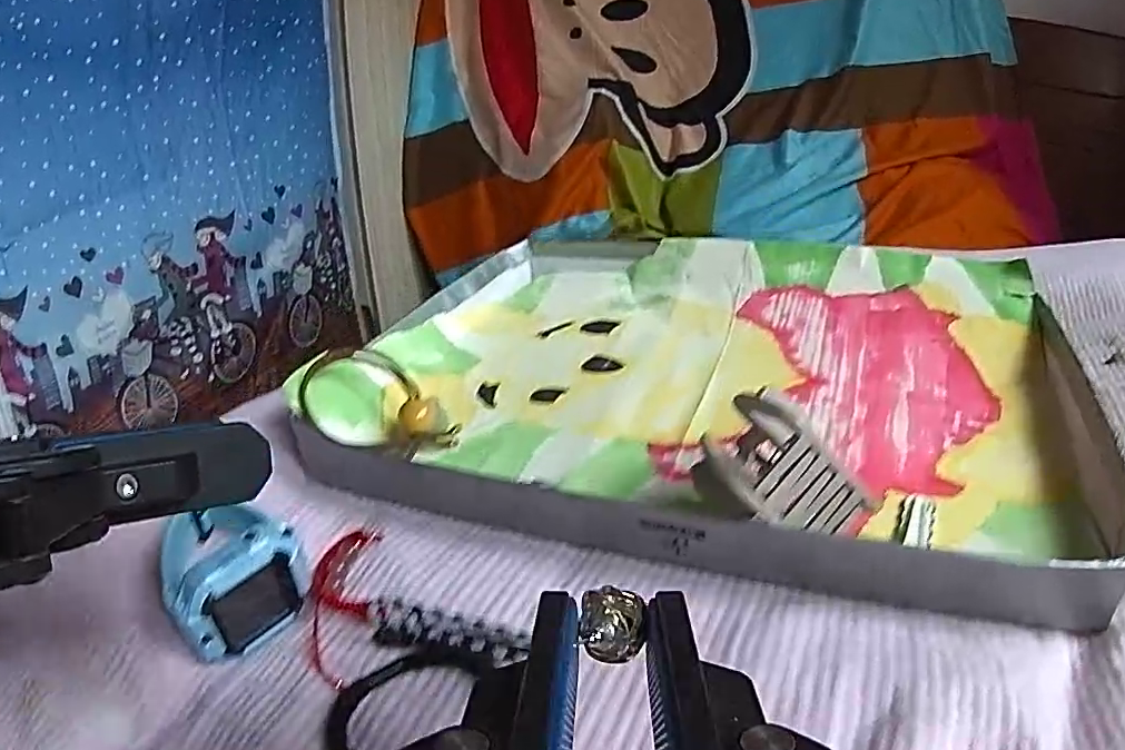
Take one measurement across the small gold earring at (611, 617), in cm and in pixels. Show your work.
Real span ≈ 1.4 cm
Opposite edges: (610, 663), (613, 588)
Span in the image = √((613 − 610)² + (663 − 588)²) = 75 px
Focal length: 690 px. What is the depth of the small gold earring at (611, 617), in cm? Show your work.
Depth = focal length × real span / span in the image = 690 × 1.4 / 75 = 12.9 cm
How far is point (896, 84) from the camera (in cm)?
113.5
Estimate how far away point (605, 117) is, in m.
1.220
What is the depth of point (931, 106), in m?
1.124
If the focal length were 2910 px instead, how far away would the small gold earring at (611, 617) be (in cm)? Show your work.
Depth = focal length × real span / span in the image = 2910 × 1.4 / 75 = 54.3 cm
